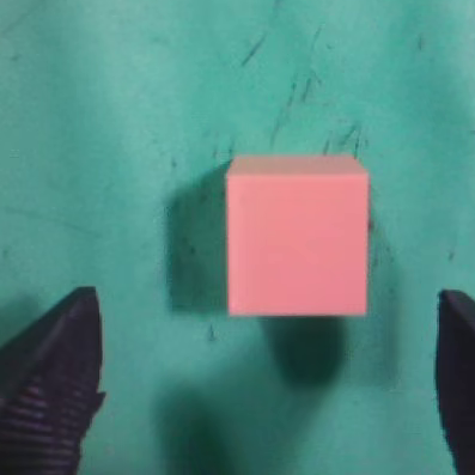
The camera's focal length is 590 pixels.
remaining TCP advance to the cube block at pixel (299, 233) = 0.007 metres
